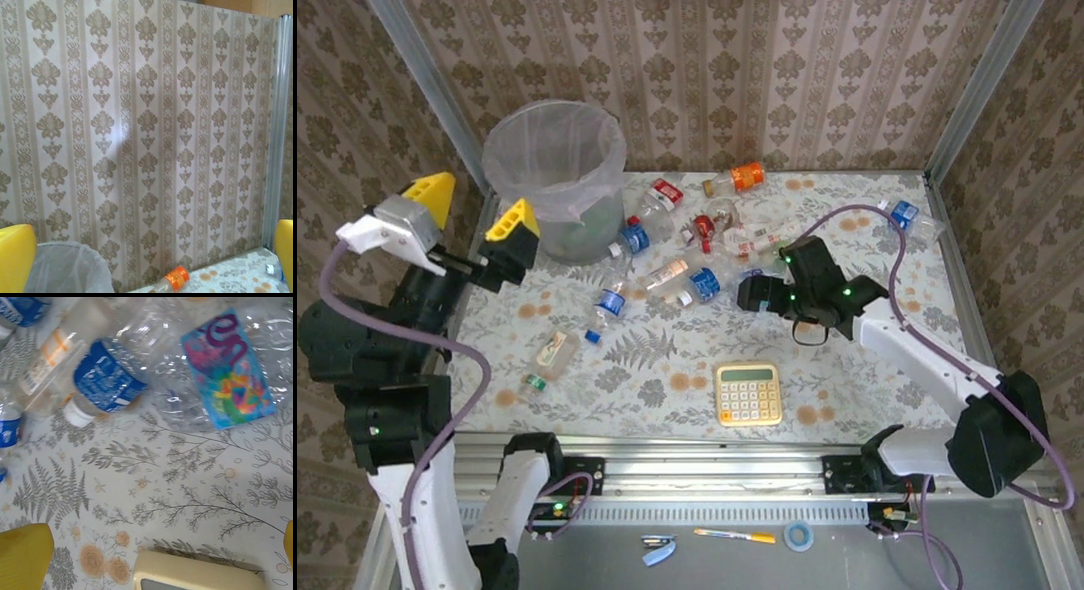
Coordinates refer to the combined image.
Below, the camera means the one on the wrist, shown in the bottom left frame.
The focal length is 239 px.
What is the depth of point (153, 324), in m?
0.210
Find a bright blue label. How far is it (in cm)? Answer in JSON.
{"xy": [228, 370], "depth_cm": 17.4}
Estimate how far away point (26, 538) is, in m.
0.077
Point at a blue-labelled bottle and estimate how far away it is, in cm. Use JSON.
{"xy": [106, 375], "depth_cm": 21.6}
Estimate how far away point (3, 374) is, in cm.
38.4
